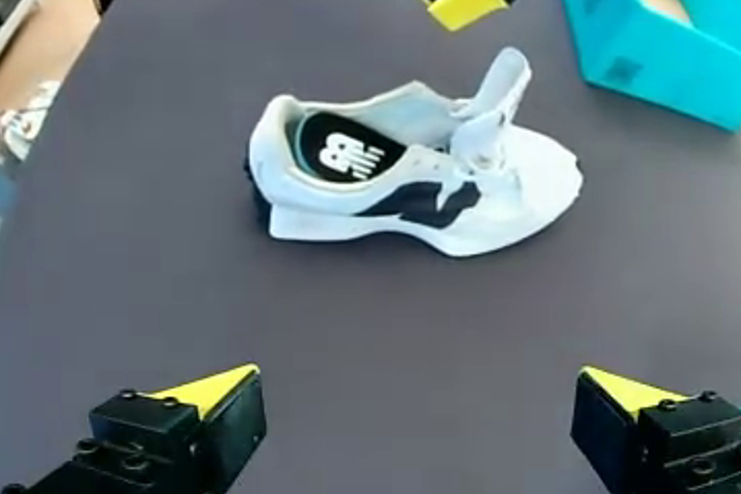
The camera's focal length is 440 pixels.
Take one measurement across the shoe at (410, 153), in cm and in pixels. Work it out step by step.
True span ≈ 13.1 cm
Opposite edges: (397, 90), (429, 244)
Span in pixels = √((429 - 397)² + (244 - 90)²) = 157 px
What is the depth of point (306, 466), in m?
0.288
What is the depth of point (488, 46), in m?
0.501
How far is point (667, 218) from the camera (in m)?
0.452
